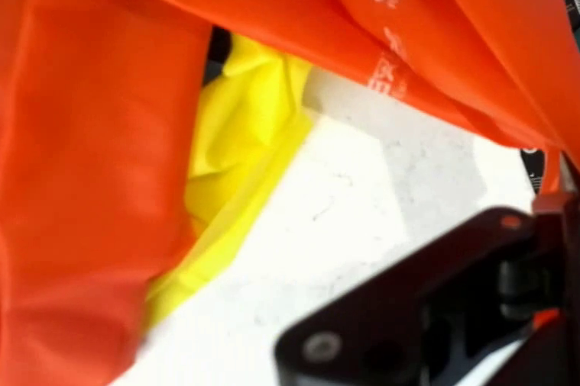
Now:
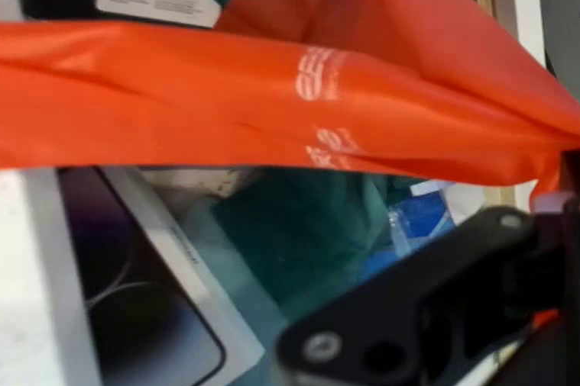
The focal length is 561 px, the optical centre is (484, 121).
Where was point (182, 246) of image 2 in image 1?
hidden
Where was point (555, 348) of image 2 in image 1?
on the gripper
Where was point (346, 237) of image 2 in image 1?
out of view
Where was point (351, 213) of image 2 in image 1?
out of view
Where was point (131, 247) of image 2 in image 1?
hidden
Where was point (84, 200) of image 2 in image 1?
hidden
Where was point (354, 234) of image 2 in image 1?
out of view
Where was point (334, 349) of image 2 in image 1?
on the gripper
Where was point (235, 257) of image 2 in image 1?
out of view
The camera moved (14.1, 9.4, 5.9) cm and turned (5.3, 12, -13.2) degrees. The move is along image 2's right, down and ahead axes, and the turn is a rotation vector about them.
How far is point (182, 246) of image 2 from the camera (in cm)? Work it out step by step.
Same point in image 1: hidden, so can't triangulate
Estimated depth ≈ 36.4 cm
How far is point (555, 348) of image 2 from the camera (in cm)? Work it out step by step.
Same point in image 1: it moves with the camera, so can't triangulate
Estimated depth ≈ 8.7 cm
